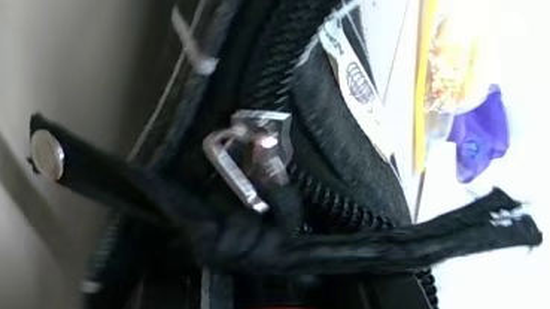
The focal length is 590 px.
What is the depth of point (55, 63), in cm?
10.8
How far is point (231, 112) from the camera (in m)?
0.075
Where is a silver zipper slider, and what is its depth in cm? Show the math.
Pixel: (260, 135)
Opposite edges: (231, 116), (286, 183)
Span in the image = √((286 − 231)² + (183 − 116)²) = 87 px
True span ≈ 1.1 cm
Distance from the camera = focal length × true span ÷ span in the image = 590 × 1.1 ÷ 87 = 7.5 cm
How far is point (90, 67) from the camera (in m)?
0.116
